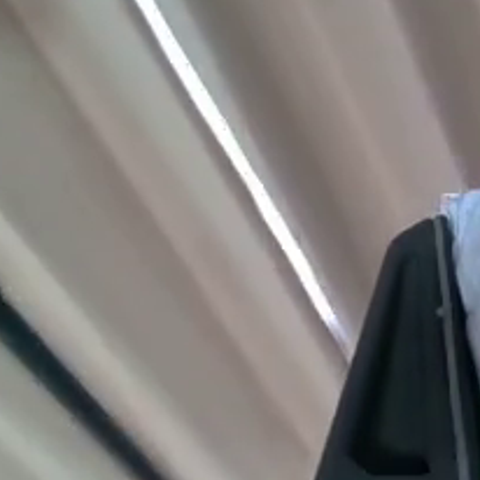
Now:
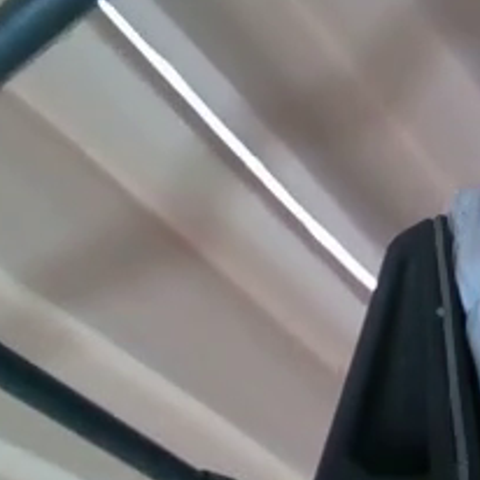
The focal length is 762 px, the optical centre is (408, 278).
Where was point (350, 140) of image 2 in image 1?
out of view
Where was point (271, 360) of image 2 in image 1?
[84, 169]
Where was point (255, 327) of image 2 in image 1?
[70, 122]
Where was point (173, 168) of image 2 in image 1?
out of view
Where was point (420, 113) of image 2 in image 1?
out of view
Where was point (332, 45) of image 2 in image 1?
out of view
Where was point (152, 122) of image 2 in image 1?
out of view
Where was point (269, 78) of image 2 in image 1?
out of view
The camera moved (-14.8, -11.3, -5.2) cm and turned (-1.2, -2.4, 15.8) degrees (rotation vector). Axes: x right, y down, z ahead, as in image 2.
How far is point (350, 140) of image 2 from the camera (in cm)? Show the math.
Same point in image 1: out of view, so can't triangulate
Estimated depth ≈ 61.8 cm
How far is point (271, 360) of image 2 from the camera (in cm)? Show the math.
Same point in image 1: (84, 169)
Lens distortion: small
Corrected for the turn = (84, 169) rotated by (1.2, 2.4, -15.8) degrees = (101, 242)
Disparity in x = 101 - 271 = -170 px
Pixels from centre = 101 - 408 = -307 px
Depth = (focal length × move right - pixels from centre × move ahead) / disparity = (762 × (-14.8) - (-307) × (-5.2)) / (-170) = (-11277.6 - 1596.4) / (-170) = -12874 / (-170) = 75.7 cm
